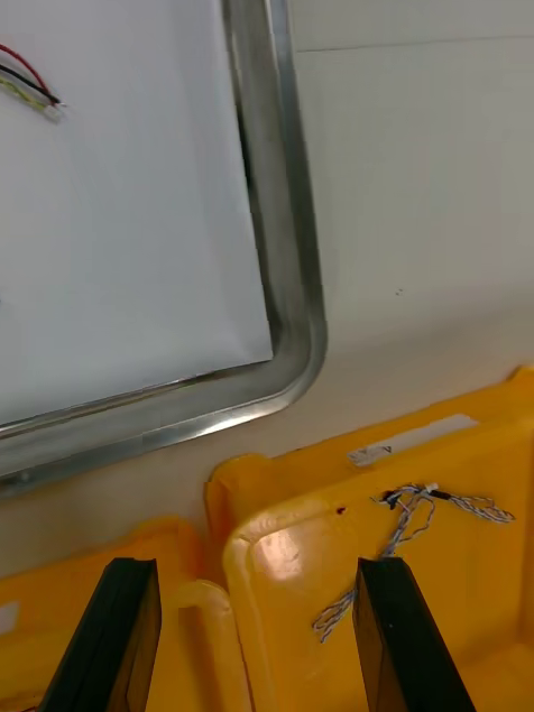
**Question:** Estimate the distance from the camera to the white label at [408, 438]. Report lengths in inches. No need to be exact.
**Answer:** 11 inches

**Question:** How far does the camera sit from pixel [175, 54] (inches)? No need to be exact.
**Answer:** 8 inches

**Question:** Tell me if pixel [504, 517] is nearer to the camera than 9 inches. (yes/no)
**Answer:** No

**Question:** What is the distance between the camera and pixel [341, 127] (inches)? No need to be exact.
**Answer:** 10 inches

